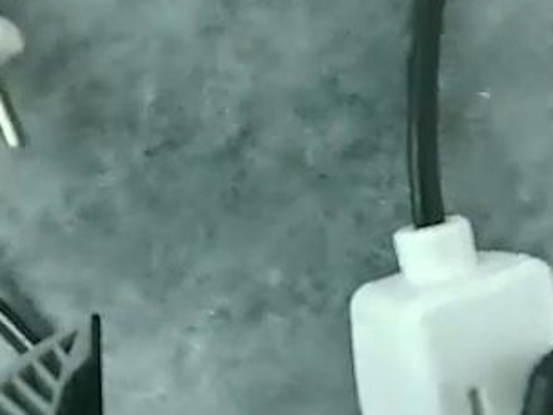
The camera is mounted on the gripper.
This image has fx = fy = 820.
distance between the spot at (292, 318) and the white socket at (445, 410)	3.0 cm
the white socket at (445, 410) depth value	10.9 cm
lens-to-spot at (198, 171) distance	12.2 cm
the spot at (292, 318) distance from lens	13.0 cm
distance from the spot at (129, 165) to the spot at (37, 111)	1.6 cm
